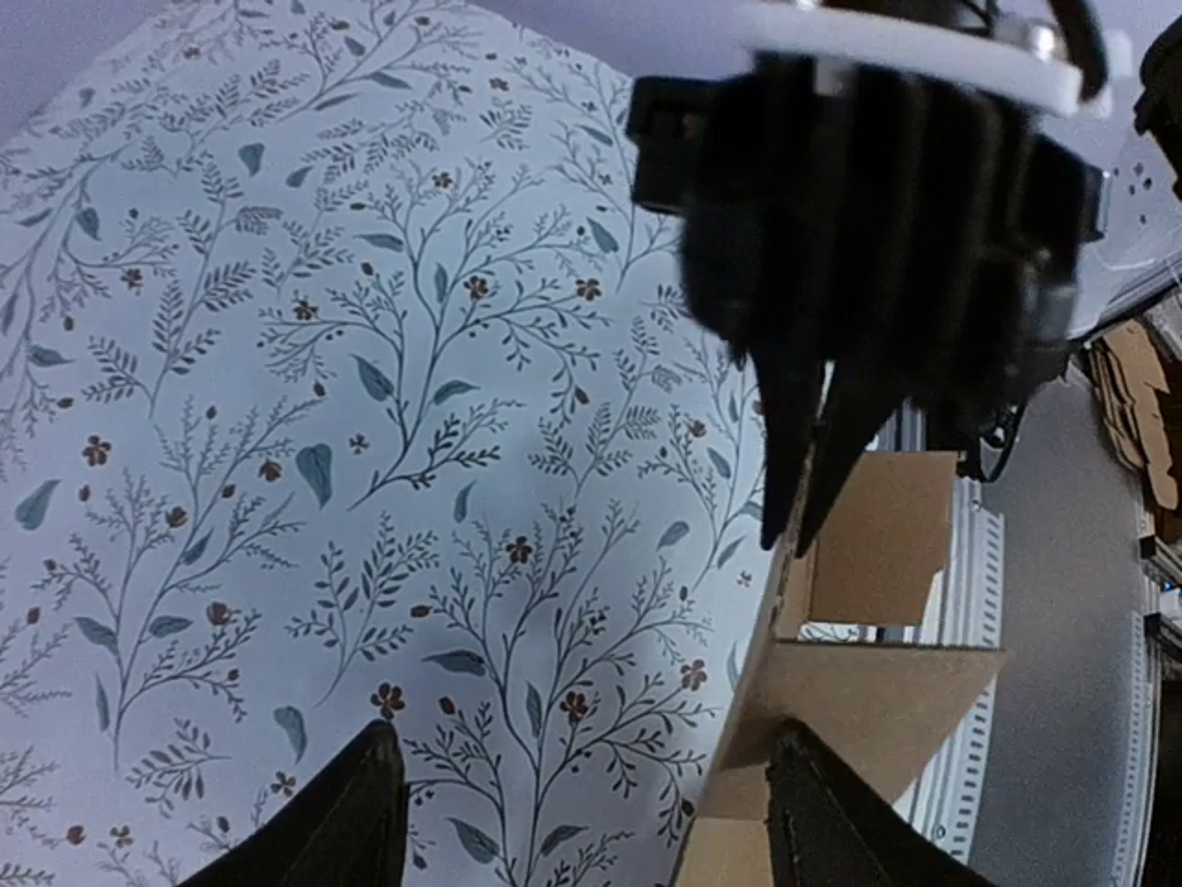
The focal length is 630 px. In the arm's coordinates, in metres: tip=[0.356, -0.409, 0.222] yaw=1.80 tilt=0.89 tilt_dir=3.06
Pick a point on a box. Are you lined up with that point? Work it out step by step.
Box: pixel (880, 558)
Where the gripper would land if lowered vertically: (427, 705)
Offset right in the image ≈ 0.172 m
Offset up in the image ≈ 0.061 m
Image right, in the arm's axes = (cos(yaw), sin(yaw)) = (cos(1.80), sin(1.80)) = (-0.227, 0.974)
Image up, in the arm's axes = (-sin(yaw), cos(yaw)) = (-0.974, -0.227)
Move = offset right * image right + offset up * image up = 0.172 * (-0.227, 0.974) + 0.061 * (-0.974, -0.227) = (-0.098, 0.154) m
New position = tip + move = (0.356, -0.409) + (-0.098, 0.154) = (0.258, -0.255) m
Length of the move = sqrt((-0.098)^2 + 0.154^2) = 0.183 m
Lined up (within 0.02 m)? 0.183 >= 0.02, so no
